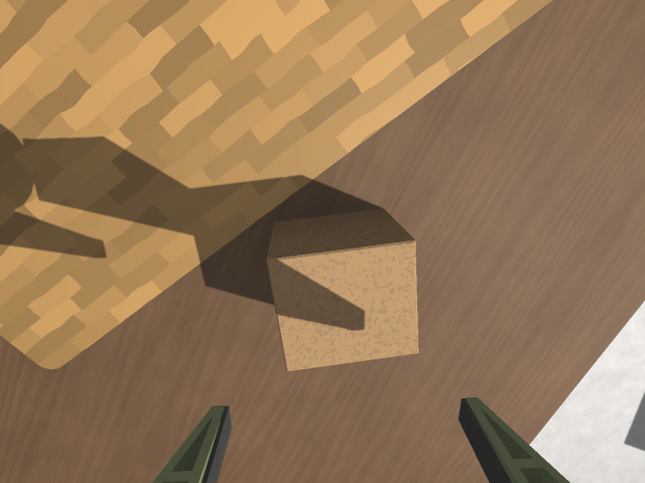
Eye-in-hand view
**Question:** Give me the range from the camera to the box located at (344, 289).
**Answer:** 6.1 inches

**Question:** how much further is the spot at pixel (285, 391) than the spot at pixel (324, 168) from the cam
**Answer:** 1.9 inches

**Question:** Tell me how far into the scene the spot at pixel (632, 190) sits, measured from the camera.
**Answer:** 8.5 inches

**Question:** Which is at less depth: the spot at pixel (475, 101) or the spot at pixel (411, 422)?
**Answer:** the spot at pixel (475, 101)

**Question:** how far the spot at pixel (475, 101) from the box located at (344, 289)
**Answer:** 5.0 inches

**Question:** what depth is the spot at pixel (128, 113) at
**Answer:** 7.2 inches

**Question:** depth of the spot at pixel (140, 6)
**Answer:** 6.6 inches

